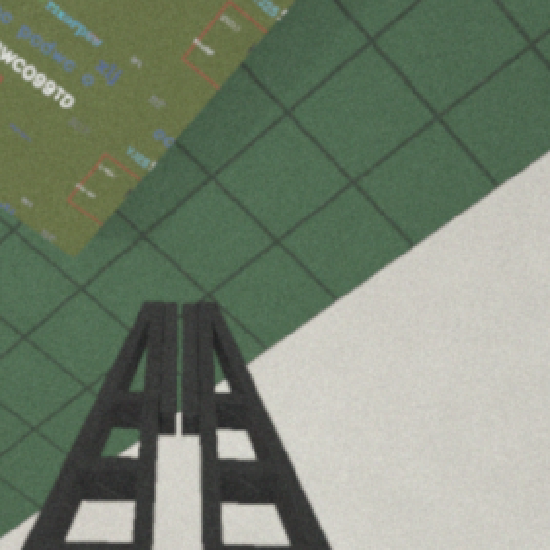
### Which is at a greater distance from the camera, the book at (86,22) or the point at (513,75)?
the point at (513,75)

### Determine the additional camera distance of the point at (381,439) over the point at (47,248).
1359 millimetres

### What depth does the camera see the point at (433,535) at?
1911 millimetres

